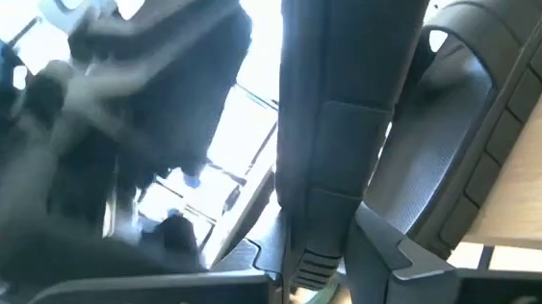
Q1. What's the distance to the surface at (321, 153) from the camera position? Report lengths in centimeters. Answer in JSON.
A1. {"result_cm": 7.9}

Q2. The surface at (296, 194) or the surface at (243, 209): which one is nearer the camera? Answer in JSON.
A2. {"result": "surface at (296, 194)"}

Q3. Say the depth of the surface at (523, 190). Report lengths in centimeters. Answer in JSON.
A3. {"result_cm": 14.4}

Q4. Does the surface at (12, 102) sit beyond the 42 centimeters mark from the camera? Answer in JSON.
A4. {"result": false}

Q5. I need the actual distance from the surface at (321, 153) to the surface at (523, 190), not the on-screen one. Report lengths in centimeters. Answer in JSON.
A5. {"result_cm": 13.0}

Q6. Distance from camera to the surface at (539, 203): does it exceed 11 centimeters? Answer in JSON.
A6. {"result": true}

